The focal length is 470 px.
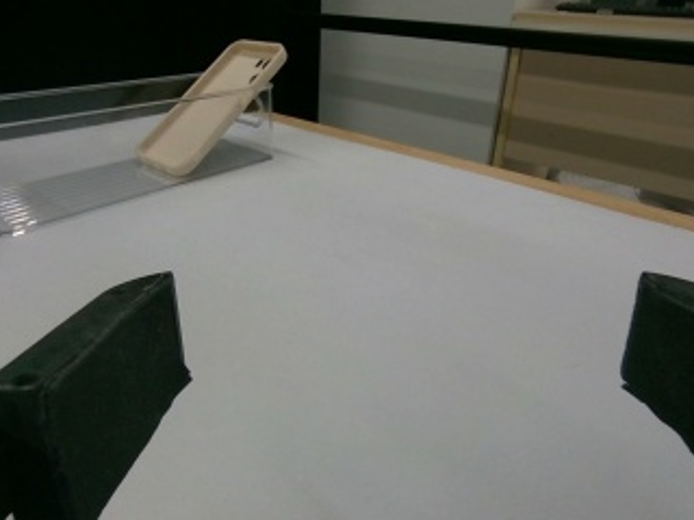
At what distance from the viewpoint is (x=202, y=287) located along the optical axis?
0.917 feet

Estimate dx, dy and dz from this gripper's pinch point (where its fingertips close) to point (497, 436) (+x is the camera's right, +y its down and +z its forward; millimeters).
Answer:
(50, 66, 78)

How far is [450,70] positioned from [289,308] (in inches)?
56.36

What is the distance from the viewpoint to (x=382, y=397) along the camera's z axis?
0.21m

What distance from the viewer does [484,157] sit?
1532 millimetres

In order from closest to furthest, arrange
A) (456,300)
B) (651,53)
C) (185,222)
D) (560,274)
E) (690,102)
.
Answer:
1. (456,300)
2. (560,274)
3. (185,222)
4. (651,53)
5. (690,102)

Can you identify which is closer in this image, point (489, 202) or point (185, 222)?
point (185, 222)

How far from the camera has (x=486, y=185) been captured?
17.25 inches

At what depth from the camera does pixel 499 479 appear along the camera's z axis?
0.17 metres

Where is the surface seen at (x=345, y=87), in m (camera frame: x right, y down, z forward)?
(-0.003, -0.648, 1.771)

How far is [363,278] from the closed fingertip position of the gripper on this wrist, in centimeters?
17.9

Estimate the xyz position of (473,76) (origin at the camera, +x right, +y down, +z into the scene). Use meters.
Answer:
(0.396, -0.571, 1.456)

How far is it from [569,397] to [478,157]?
143.6cm

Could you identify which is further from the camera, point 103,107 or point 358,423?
point 103,107

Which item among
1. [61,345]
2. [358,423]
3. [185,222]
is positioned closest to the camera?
[61,345]

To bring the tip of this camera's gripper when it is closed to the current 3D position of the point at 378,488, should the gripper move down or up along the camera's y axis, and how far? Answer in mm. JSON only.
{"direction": "down", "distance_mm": 76}

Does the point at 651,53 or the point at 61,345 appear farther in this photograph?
the point at 651,53

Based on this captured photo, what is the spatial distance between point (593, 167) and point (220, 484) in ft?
4.83

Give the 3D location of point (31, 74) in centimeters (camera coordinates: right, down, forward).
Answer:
(-67.9, -40.0, 102.6)

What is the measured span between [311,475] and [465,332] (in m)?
0.11

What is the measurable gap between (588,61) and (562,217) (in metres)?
1.13

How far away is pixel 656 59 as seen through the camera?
2.974ft

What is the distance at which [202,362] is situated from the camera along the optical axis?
22.4cm

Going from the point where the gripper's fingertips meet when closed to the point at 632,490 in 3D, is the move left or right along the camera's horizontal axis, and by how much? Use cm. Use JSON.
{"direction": "right", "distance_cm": 9.3}

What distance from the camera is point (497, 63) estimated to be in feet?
4.58

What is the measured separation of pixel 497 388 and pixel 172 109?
0.33 m

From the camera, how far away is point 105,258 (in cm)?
30.4
